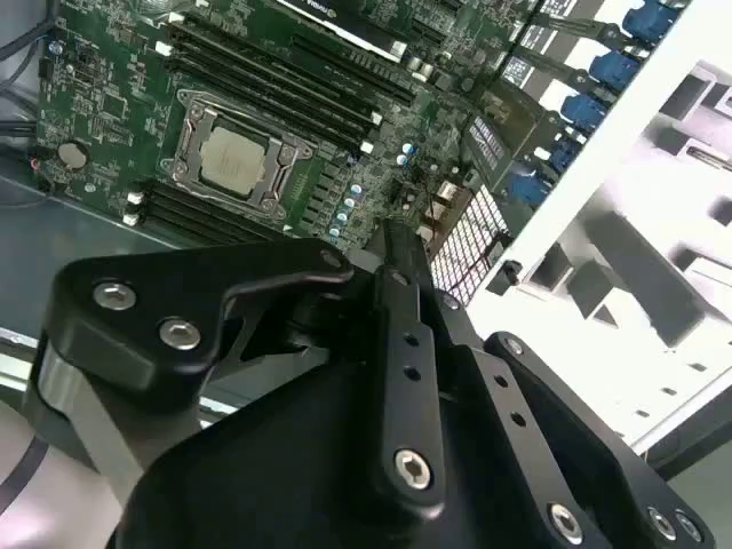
* **deeper of pixel column 491, row 18 and pixel column 567, row 308:** Pixel column 567, row 308
* **camera-to-pixel column 502, row 397 distance:** 9cm
* **sensor-to-pixel column 116, row 60 distance:** 31cm
* **pixel column 20, row 64 z-depth:** 32cm
* **depth at pixel column 36, row 285:** 28cm
* **camera depth of pixel column 373, row 206:** 36cm
* **range pixel column 20, row 64 to pixel column 373, row 206:** 27cm
